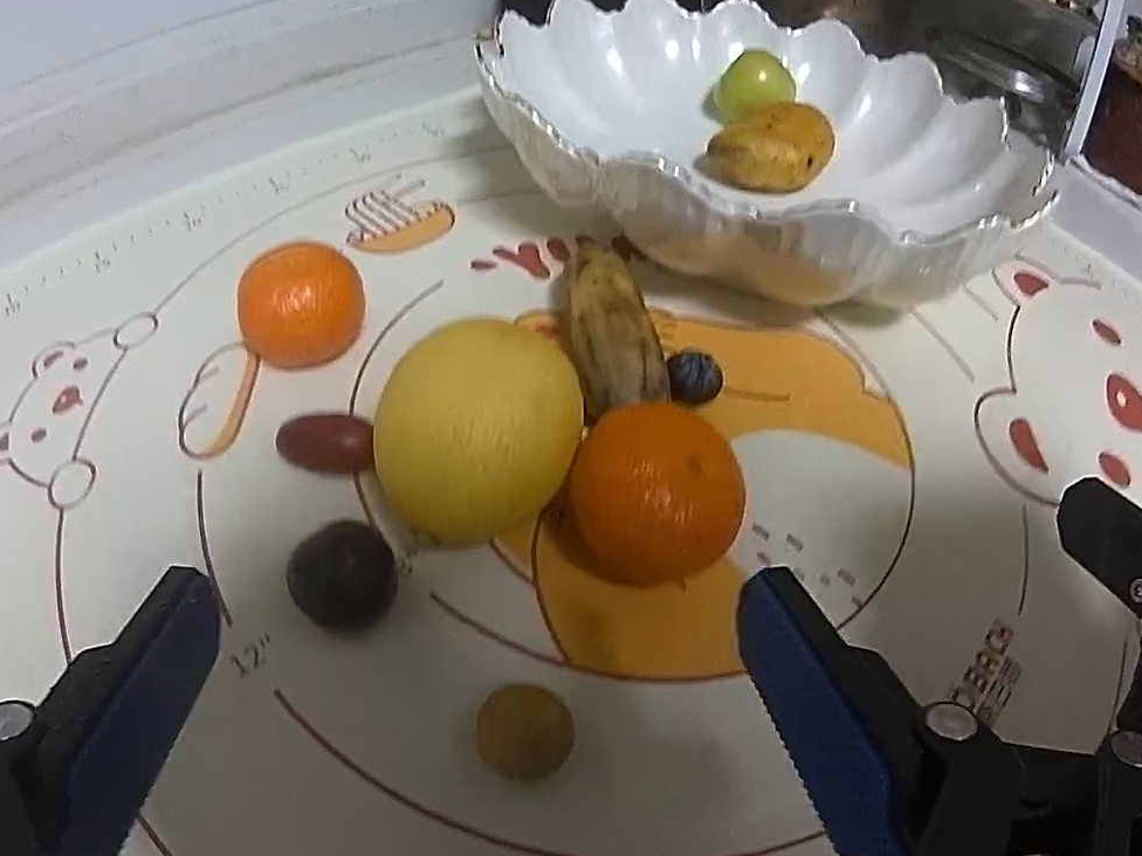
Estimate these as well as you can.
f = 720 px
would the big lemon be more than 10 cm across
No
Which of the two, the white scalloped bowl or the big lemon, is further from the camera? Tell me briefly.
It's the white scalloped bowl.
